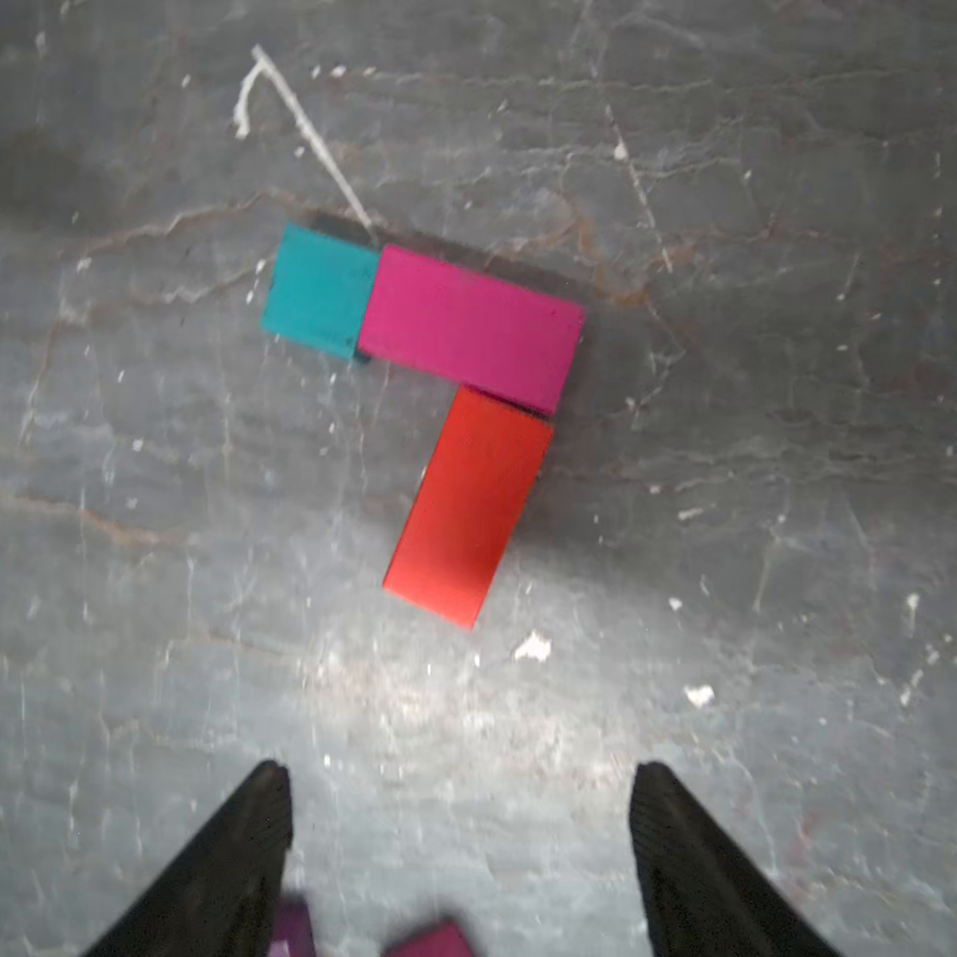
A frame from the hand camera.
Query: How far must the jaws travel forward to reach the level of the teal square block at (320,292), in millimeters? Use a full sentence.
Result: For the fingertips to be even with the teal square block at (320,292), the arm must advance 100 mm.
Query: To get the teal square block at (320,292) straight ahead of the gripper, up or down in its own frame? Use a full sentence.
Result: In gripper coordinates, pointing straight at the teal square block at (320,292) requires the gripper to move up.
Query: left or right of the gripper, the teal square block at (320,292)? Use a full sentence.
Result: With respect to the fingers, the teal square block at (320,292) is located on the left.
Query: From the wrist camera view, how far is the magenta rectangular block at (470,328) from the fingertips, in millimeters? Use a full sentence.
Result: From the end effector fingertips to the magenta rectangular block at (470,328) it is 107 mm.
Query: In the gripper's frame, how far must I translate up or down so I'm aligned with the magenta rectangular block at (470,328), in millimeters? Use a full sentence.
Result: The TCP, moving up or down in the gripper frame to center on the magenta rectangular block at (470,328), needs to go 56 mm up.
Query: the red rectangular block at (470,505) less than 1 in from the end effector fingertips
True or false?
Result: False.
